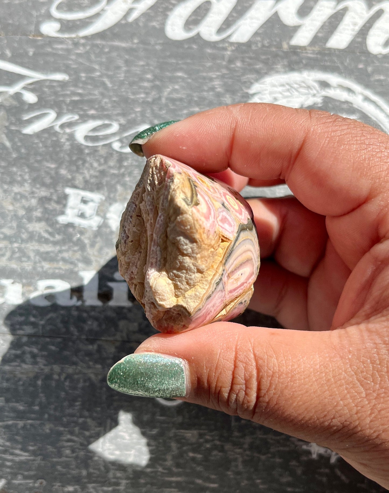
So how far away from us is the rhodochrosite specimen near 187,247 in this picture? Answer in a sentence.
The depth is 140 mm.
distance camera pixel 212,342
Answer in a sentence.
It's about 154 mm away.
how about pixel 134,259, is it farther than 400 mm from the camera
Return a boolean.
false
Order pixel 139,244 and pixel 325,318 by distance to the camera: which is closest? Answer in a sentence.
The closer one is pixel 139,244.
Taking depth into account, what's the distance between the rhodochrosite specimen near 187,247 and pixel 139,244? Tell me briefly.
Roughly 25 mm.
